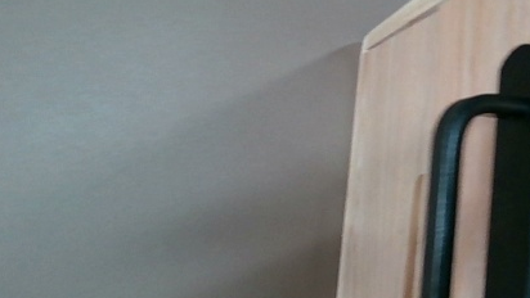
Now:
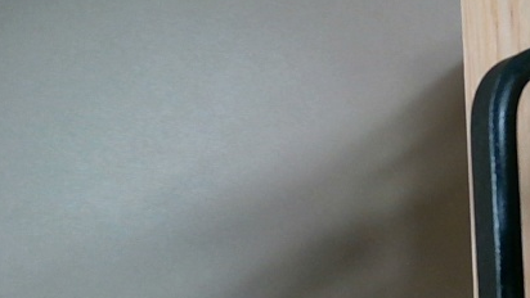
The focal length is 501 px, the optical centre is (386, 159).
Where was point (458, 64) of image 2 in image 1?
[297, 69]
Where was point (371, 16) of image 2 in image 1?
[216, 8]
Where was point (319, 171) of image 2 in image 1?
[136, 146]
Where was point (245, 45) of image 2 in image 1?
[77, 12]
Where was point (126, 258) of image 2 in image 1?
out of view
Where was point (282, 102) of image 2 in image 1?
[108, 73]
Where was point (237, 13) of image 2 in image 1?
out of view
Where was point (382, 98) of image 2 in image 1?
[214, 87]
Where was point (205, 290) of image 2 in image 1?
out of view
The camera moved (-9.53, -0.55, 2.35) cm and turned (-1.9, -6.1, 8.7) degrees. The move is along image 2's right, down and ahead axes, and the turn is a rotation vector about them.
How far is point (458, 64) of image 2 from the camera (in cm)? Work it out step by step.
In image 1: (297, 69)
Lens distortion: small
Without the rotation = (297, 69) rotated by (1.9, 6.1, -8.7) degrees = (337, 64)
Shift in x = 337 - 458 = -121 px
Pixels from centre = 337 - 386 = -49 px
Depth = (focal length * move right - pixels from centre * move ahead) / shift = (501 * (-9.53) - (-49) * 2.35) / (-121) = (-4774.53 - (-115.15)) / (-121) = -4659.38 / (-121) = 38.5 cm
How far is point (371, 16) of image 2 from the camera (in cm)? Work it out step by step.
In image 1: (216, 8)
Lens distortion: small
Without the rotation = (216, 8) rotated by (1.9, 6.1, -8.7) degrees = (251, 18)
Shift in x = 251 - 371 = -120 px
Pixels from centre = 251 - 386 = -135 px
Depth = (focal length * move right - pixels from centre * move ahead) / shift = (501 * (-9.53) - (-135) * 2.35) / (-120) = (-4774.53 - (-317.25)) / (-120) = -4457.28 / (-120) = 37.1 cm
